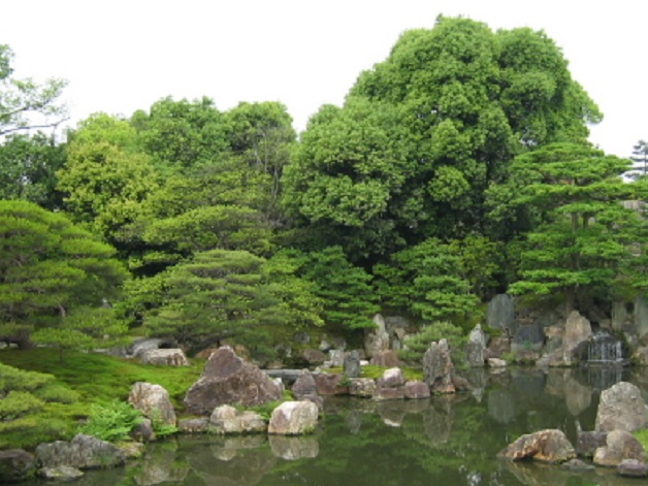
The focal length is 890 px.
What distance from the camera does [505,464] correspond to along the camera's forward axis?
21.1 m

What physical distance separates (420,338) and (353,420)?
779 cm

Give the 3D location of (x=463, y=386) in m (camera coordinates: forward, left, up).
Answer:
(32.98, -5.17, -5.31)

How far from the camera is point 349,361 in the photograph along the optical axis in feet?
107

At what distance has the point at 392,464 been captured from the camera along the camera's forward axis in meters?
21.4

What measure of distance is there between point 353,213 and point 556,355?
10.6 metres

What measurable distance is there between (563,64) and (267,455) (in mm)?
29961

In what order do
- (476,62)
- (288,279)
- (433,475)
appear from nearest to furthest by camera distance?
(433,475), (288,279), (476,62)

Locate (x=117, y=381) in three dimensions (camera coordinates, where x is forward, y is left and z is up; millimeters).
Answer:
(26194, 6108, -4082)

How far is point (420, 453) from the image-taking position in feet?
74.5

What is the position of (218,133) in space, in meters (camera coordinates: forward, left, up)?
(43.36, 5.13, 5.29)

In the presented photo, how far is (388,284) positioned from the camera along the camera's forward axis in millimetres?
40039

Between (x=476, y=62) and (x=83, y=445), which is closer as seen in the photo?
(x=83, y=445)

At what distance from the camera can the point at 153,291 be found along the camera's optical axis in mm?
32546

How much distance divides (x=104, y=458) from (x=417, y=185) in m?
23.2

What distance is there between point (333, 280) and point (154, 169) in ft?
31.0

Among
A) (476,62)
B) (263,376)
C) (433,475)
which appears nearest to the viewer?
(433,475)

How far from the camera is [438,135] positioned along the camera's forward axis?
40822 mm

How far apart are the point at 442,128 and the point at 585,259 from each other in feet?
28.8

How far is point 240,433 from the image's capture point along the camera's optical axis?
25.3 meters

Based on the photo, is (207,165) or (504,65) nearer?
(207,165)

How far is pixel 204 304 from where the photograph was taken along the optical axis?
3105 centimetres
